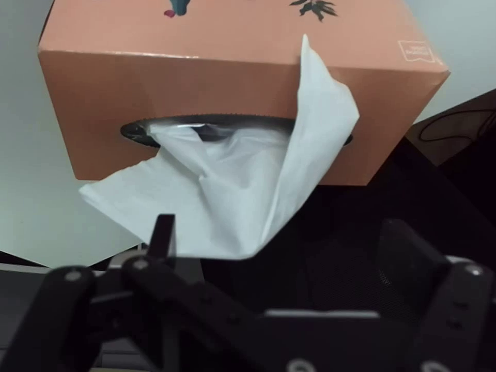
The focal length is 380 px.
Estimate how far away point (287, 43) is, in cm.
22.4
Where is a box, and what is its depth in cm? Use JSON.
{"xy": [145, 58], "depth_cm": 20.6}
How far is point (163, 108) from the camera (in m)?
0.233
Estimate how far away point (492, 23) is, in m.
0.340
